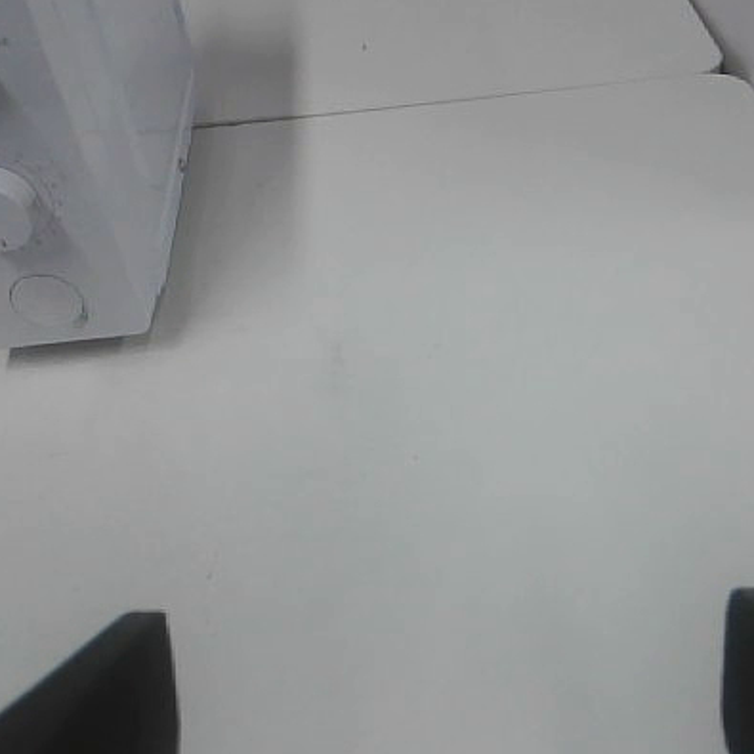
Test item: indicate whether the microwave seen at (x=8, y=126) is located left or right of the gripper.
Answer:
left
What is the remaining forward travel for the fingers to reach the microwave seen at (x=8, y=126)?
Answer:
34.8 centimetres
